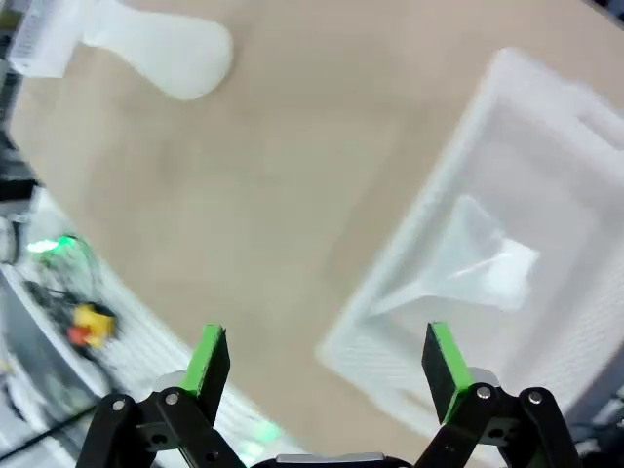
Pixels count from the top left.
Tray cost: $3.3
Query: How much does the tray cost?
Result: $3.3
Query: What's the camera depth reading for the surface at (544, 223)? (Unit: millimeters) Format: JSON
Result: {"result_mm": 274}
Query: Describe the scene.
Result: A black gripper with green-edged fingers is above a tan work surface. A white plastic tray on the right holds a translucent, funnel-like item, and another whitish item is at the top left. Wires, a green light and a yellow and red device are visible off to the left.
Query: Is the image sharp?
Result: No, it's somewhat blurry.
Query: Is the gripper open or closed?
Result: The gripper is open.
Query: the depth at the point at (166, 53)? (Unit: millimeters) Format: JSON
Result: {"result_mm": 296}
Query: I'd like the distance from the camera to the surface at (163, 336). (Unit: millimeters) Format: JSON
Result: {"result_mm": 630}
